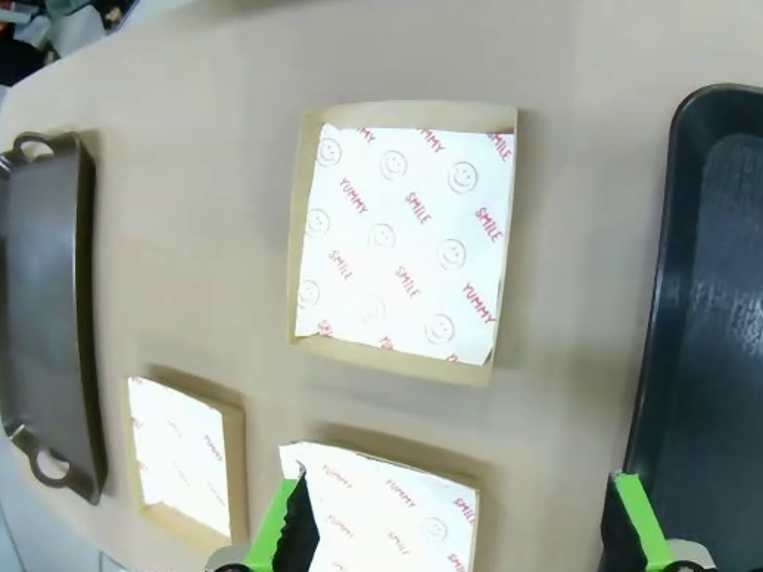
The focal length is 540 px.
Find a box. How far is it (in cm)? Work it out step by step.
Location: (398, 236)
Edges: (385, 369), (412, 102)
Apparent size = sqrt((412 - 385)^2 + (369 - 102)^2) = 268 px
Physical size: about 15.6 cm
Distance = focal length * physical size / apparent size = 540 * 15.6 / 268 = 31.4 cm
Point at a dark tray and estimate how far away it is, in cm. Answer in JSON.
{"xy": [39, 196], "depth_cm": 46.7}
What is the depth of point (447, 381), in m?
0.307
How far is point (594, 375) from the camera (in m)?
0.285
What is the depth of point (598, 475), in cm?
29.3
